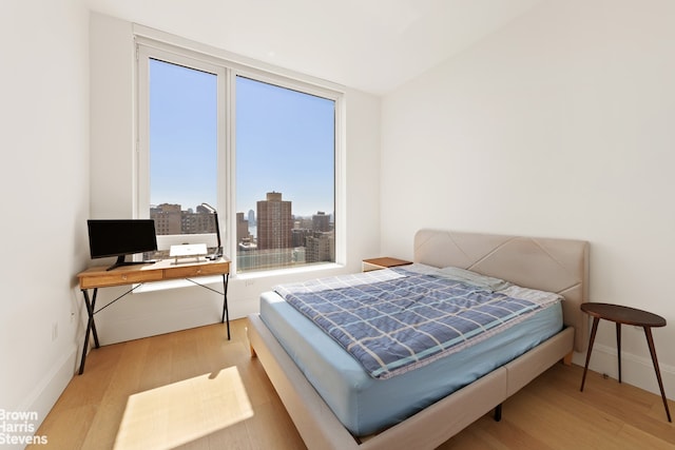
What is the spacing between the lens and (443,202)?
11.0 ft

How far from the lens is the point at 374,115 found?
4.30 m

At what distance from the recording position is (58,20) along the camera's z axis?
1.92 m

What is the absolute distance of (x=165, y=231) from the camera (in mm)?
2932

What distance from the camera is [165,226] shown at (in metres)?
2.94

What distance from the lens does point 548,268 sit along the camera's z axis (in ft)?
7.59

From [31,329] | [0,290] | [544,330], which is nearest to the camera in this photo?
[0,290]

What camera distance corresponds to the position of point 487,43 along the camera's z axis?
9.30 ft

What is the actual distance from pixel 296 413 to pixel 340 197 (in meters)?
3.13

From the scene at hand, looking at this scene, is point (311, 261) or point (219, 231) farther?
point (311, 261)

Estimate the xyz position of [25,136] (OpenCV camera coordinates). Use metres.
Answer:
(-1.77, -0.50, 1.54)

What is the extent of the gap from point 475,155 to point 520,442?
8.24 feet

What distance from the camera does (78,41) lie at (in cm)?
225

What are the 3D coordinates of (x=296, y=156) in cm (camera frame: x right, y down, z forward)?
(-58, -98, 385)

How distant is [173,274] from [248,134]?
1917 millimetres

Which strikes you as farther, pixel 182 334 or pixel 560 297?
pixel 182 334

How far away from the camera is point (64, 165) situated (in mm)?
2016

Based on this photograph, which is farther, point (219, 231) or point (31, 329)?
point (219, 231)

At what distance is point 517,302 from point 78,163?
3.66 m

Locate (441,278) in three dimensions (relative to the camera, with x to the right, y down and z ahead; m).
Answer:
(1.05, 0.54, 2.72)

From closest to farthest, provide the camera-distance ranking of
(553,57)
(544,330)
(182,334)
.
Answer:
(544,330) → (553,57) → (182,334)

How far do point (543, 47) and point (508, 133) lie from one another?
2.42 ft

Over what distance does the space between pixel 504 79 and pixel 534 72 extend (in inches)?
10.5
